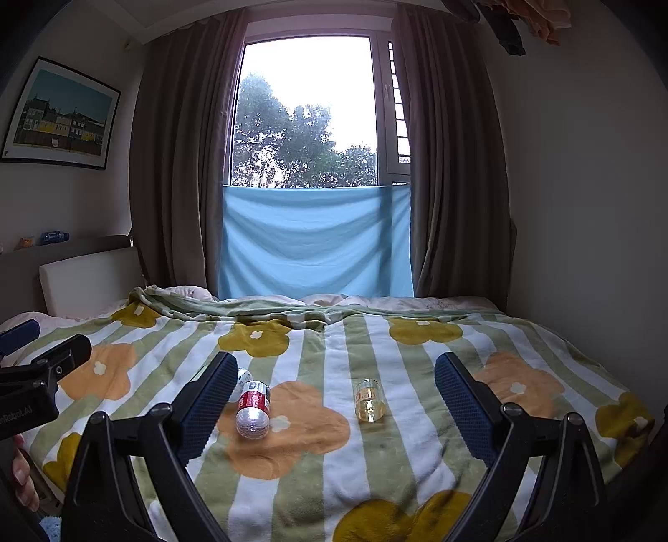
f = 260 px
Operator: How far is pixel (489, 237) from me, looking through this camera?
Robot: 45.8in.
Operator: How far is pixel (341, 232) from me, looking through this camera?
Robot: 52.6in.
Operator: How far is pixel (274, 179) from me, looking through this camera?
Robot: 50.7in.
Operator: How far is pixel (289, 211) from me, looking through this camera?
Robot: 50.9in.
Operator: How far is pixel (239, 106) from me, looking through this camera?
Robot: 46.3in.
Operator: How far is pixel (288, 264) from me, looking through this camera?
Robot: 52.7in.
